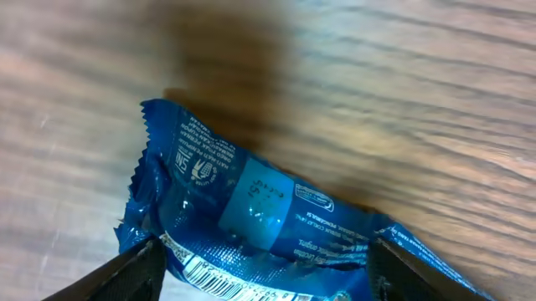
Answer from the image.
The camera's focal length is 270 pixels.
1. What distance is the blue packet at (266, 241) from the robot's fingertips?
It measures 0.3 cm.
